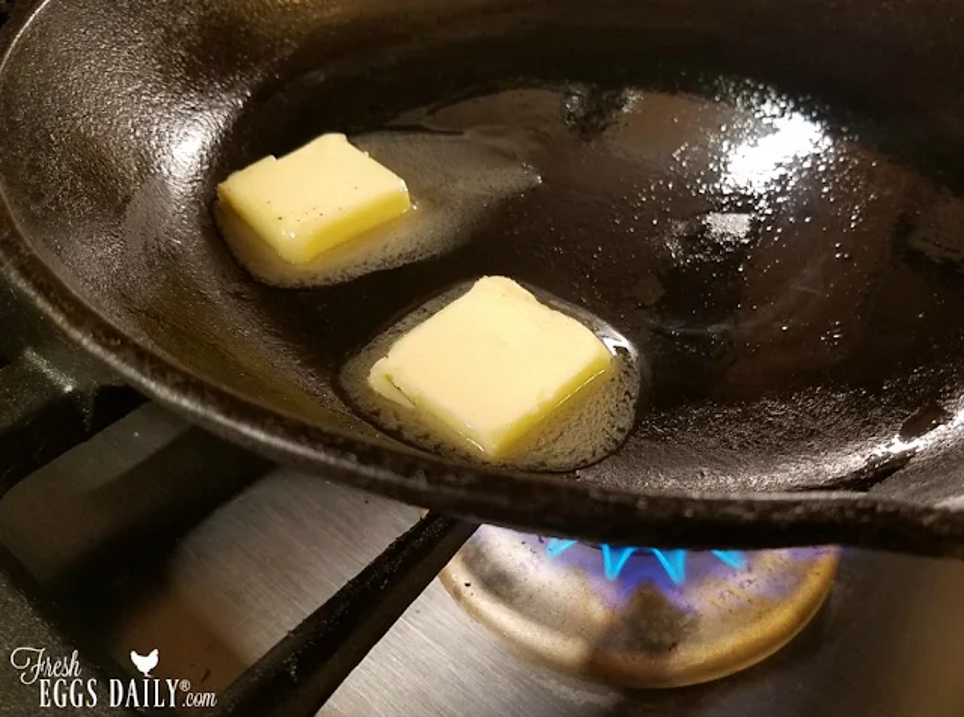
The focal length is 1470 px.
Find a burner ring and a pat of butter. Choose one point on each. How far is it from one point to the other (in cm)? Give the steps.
Burner ring: pixel (639, 607), depth ≈ 28.8 cm
Pat of butter: pixel (490, 365), depth ≈ 27.5 cm
Offset in the image plane ≈ 5.6 cm
Depth offset = 28.8 − 27.5 = 1.3 cm
Distance = √(offset in the image plane² + depth offset²) = √(5.6² + 1.3²) = 5.7 cm
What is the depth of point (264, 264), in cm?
30.0
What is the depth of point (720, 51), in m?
0.354
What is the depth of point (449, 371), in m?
0.273
